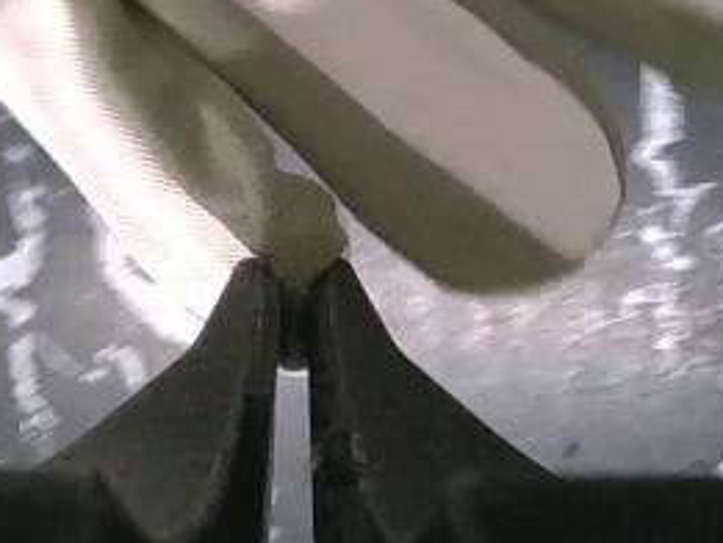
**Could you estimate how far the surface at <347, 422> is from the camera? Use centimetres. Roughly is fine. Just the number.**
9

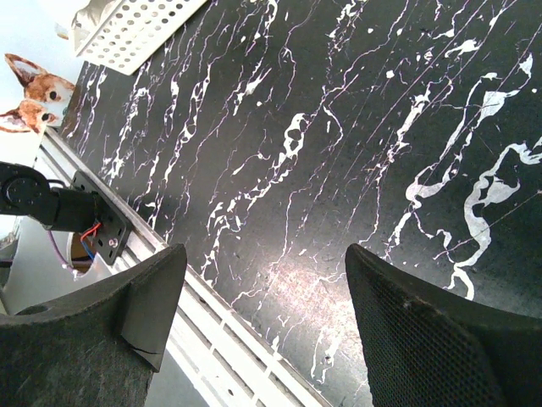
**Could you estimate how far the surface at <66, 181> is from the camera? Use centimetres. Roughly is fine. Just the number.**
60

